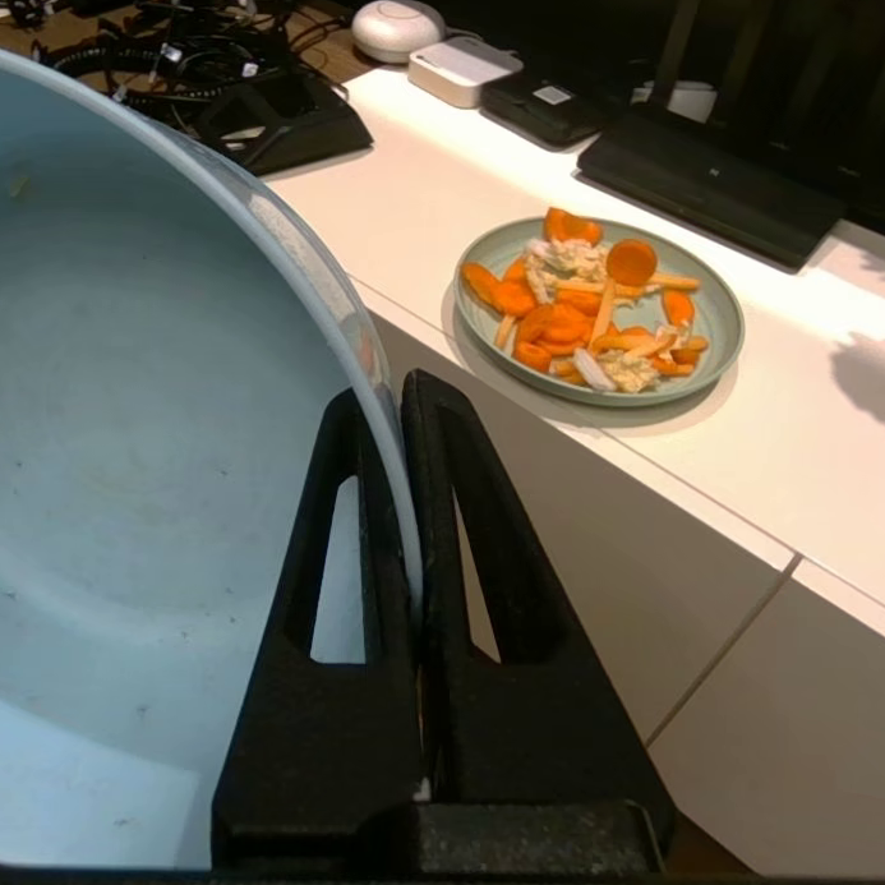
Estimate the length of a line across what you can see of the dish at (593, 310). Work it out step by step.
True size ~ 19.6 cm
Opposite edges: (455, 276), (739, 347)
Apparent size = sqrt((739 - 455)**2 + (347 - 276)**2) = 293 px
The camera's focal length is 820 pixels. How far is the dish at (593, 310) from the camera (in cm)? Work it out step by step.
Distance = focal length * true size / apparent size = 820 * 19.6 / 293 = 54.9 cm
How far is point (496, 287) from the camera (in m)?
0.582
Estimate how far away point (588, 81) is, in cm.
79.4
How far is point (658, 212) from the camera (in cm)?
68.1
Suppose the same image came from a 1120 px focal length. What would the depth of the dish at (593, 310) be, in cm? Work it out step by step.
Distance = focal length * true size / apparent size = 1120 * 19.6 / 293 = 74.9 cm
